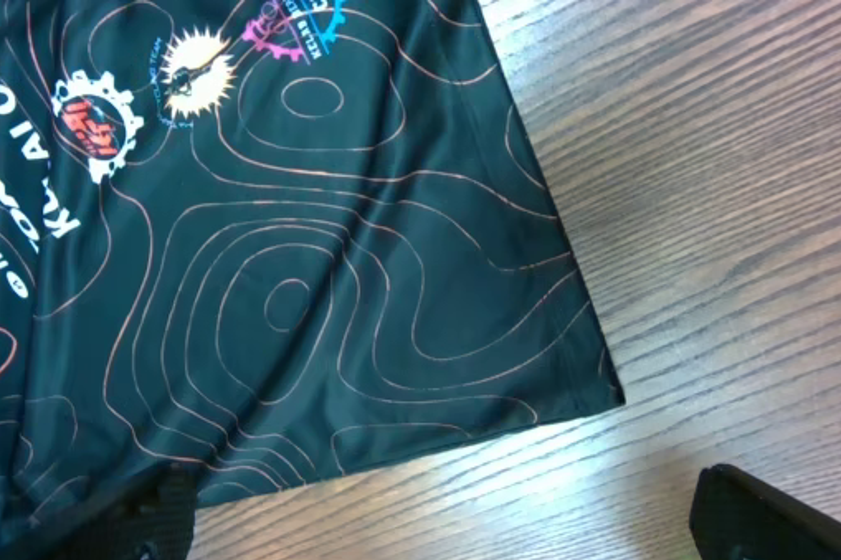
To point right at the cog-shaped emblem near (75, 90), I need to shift 159 mm left and 57 mm up.
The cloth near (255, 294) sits 187 mm from the gripper's fingertips.
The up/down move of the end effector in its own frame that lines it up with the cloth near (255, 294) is 35 mm down.
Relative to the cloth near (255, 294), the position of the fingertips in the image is lower.
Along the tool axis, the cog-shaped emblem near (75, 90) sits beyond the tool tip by 171 mm.
